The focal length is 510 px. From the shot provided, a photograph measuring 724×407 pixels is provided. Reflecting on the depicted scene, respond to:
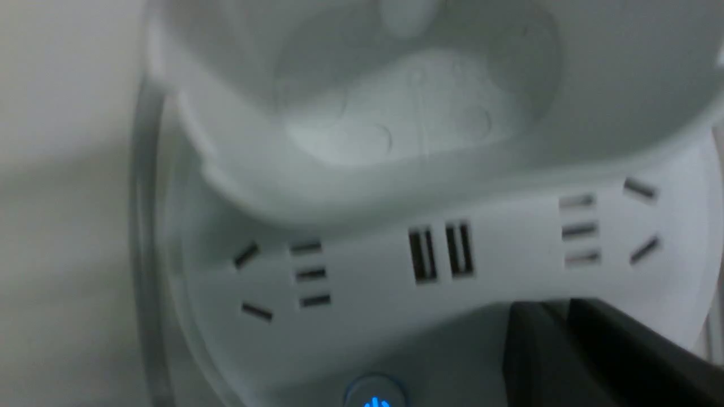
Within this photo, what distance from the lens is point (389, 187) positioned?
0.355ft

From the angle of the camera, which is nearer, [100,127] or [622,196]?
[622,196]

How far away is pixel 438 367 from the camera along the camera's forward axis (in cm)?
12.2

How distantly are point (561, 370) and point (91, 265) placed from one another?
0.123 m

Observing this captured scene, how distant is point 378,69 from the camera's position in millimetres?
110

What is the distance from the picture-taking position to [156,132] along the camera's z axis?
13.6 cm

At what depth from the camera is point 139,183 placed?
0.139m

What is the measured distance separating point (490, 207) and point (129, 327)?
105 millimetres

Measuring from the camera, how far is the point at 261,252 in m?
0.117

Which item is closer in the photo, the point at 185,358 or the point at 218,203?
the point at 218,203

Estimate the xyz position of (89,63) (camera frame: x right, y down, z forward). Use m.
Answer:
(-0.072, -0.038, 0.134)

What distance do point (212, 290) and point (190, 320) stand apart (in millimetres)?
12

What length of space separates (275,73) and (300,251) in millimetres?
39

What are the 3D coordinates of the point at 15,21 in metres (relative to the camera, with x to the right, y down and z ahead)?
(-0.090, -0.049, 0.132)

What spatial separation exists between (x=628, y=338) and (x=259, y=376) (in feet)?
0.264

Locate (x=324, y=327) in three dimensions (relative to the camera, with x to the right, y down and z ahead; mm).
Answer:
(-9, 28, 120)

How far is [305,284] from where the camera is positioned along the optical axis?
0.387 feet

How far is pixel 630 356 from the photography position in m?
0.094

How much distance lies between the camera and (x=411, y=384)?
0.122 meters

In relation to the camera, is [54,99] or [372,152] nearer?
[372,152]
